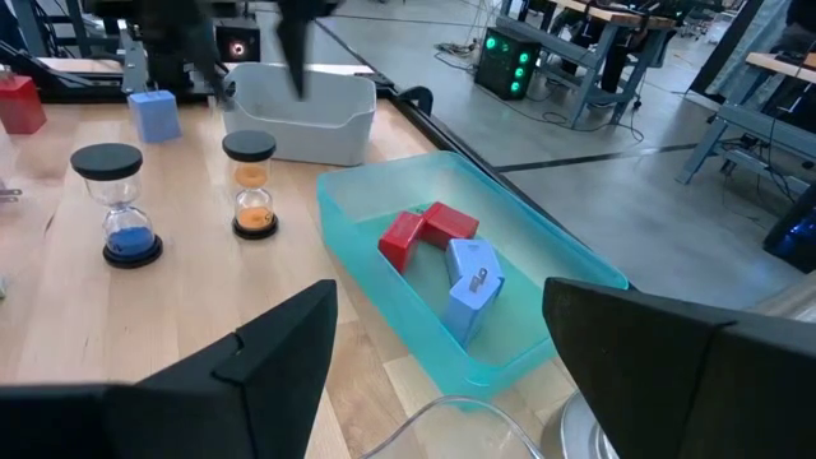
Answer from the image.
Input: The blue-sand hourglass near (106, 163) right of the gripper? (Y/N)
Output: N
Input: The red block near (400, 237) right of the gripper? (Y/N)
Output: N
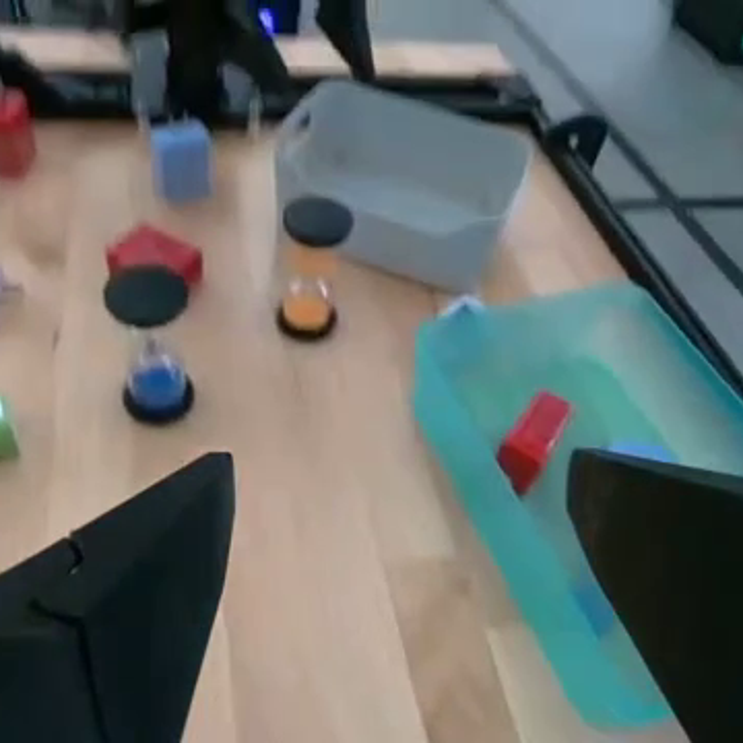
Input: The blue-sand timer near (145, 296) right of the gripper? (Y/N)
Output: N
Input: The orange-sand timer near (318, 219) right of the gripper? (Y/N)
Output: N
